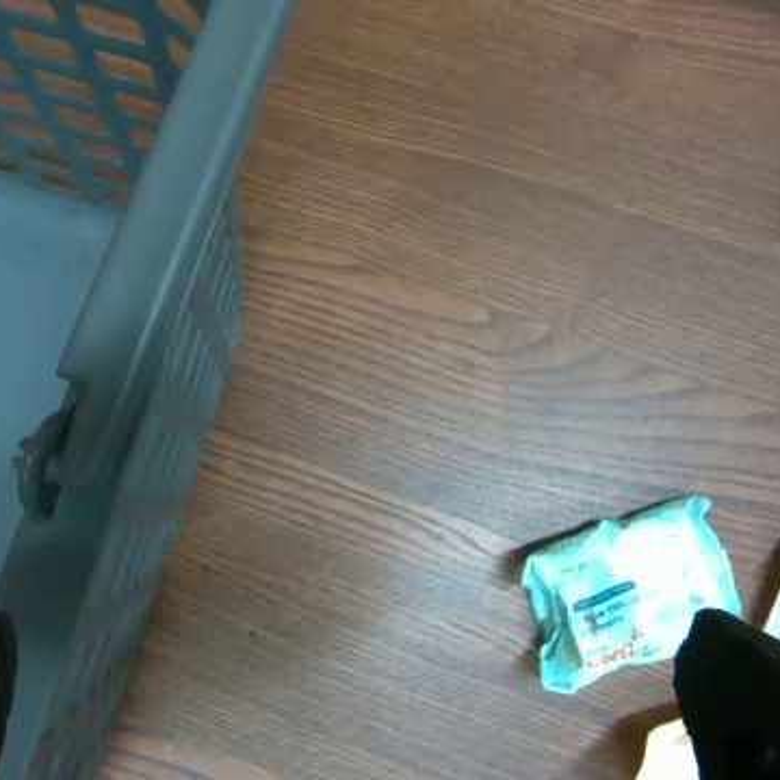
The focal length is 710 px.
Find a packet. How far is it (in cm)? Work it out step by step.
Location: (622, 581)
Opposite edges: (538, 622), (728, 561)
Size in the image = √((728 - 538)² + (622 - 561)²) = 200 px
True size ≈ 10.6 cm
Distance from the camera = focal length · true size / size in the image = 710 · 10.6 / 200 = 37.6 cm
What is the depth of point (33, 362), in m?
0.39
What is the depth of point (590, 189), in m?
0.43
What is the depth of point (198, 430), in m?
0.36
